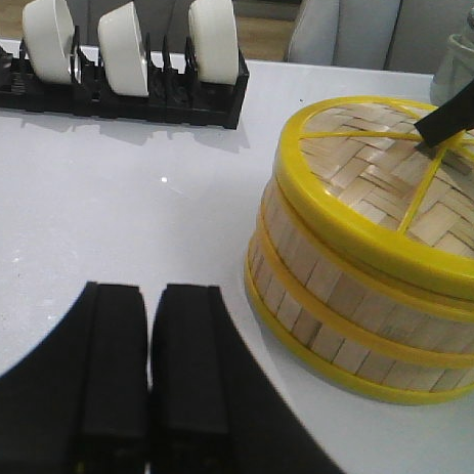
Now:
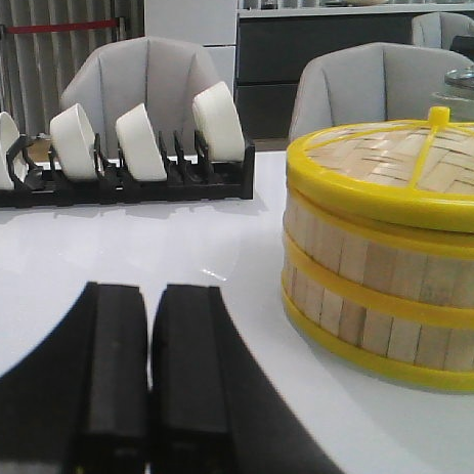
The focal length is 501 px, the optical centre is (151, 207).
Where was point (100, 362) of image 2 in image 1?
on the gripper
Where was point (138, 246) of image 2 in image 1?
[108, 180]
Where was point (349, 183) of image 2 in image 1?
[338, 210]
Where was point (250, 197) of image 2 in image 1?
[234, 126]
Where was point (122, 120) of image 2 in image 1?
[106, 19]
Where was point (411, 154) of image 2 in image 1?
[410, 183]
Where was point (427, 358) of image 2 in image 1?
[368, 374]
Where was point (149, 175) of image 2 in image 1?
[130, 89]
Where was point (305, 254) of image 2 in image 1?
[276, 253]
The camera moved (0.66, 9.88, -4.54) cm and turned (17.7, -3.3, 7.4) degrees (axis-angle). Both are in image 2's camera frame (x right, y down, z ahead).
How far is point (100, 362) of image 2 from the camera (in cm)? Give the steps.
Match in image 1: it moves with the camera, so can't triangulate
Depth by eye ≈ 8.7 cm
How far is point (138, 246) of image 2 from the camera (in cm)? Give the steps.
Match in image 1: (108, 180)
Lens distortion: small
Without the rotation = (108, 180) rotated by (-17.7, 3.3, -7.4) degrees = (143, 341)
Shift in y = 341 - 246 = 95 px
Pixels from centre = 341 - 207 = 134 px
Depth = (focal length · move down - pixels from centre · move ahead) / shift = (501 · 9.88 - 134 · (-4.54)) / 95 = (4949.88 - (-608.36)) / 95 = 5558.24 / 95 = 58.5 cm
